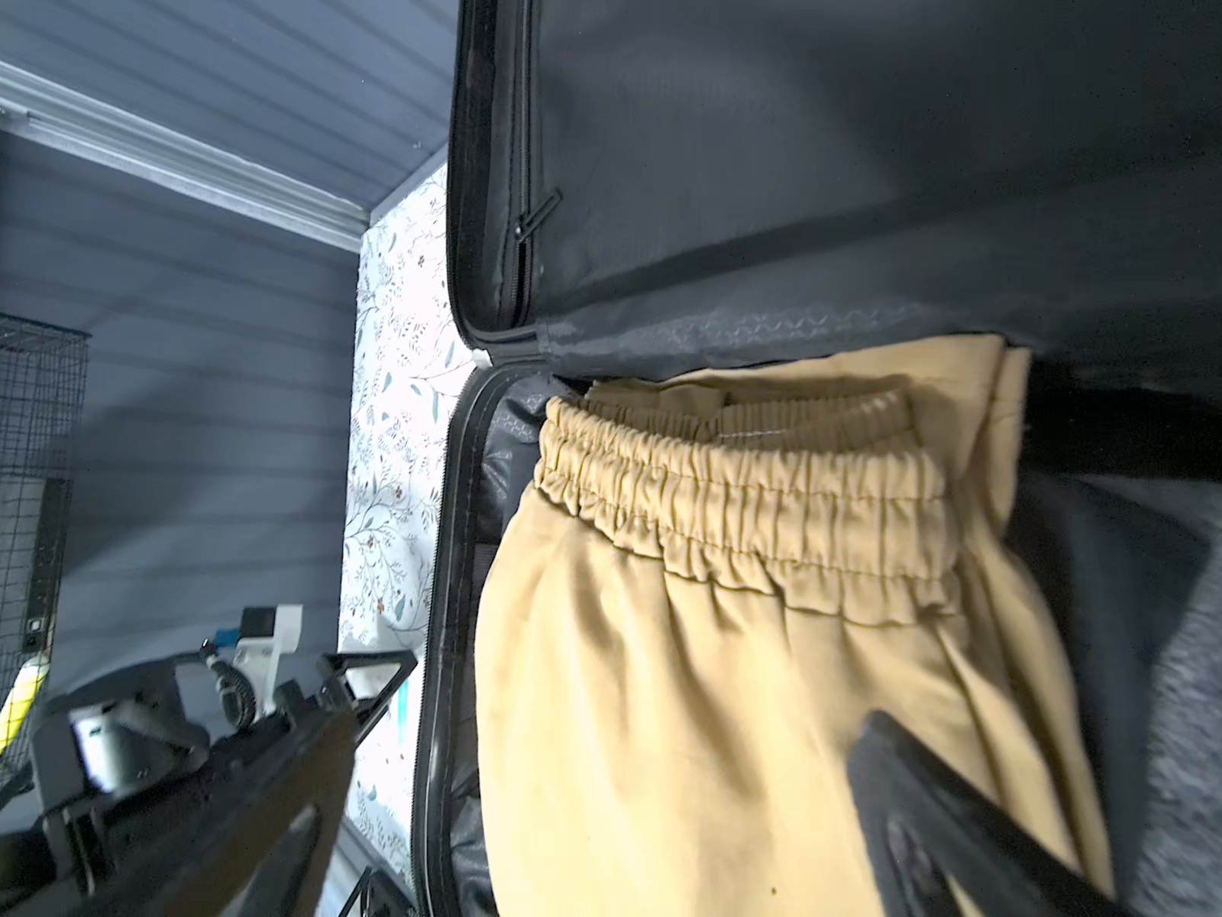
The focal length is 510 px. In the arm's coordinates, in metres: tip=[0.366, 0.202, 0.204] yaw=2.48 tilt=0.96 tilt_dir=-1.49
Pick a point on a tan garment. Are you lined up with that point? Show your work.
Tan garment: at (753, 575)
Spot straight below the gripper: (779, 669)
Offset right in the picture ≈ -0.005 m
Offset up in the picture ≈ 0.025 m
Picture right, in the arm's axes = (cos(yaw), sin(yaw)) = (cos(2.48), sin(2.48)) = (-0.789, 0.614)
Picture up, in the arm's axes = (-sin(yaw), cos(yaw)) = (-0.614, -0.789)
Move = offset right × picture right + offset up × picture up = -0.005 × (-0.789, 0.614) + 0.025 × (-0.614, -0.789) = (-0.011, -0.023) m
New position = tip + move = (0.366, 0.202) + (-0.011, -0.023) = (0.355, 0.179) m
Length of the move = √((-0.011)² + (-0.023)²) = 0.025 m
Lined up (within 0.02 m)? 0.025 ≥ 0.02, so no
